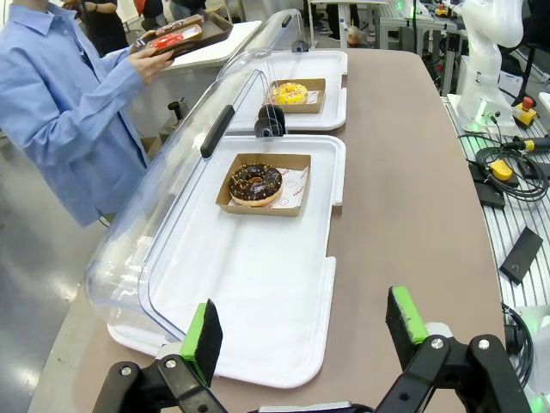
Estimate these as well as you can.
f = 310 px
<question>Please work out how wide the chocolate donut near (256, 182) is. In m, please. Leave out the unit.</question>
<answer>0.090</answer>
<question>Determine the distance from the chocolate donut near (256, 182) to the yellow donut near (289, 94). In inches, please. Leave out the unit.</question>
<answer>12.1</answer>
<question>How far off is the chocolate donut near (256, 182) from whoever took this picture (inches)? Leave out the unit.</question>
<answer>20.7</answer>
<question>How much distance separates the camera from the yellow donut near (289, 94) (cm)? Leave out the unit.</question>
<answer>71.6</answer>
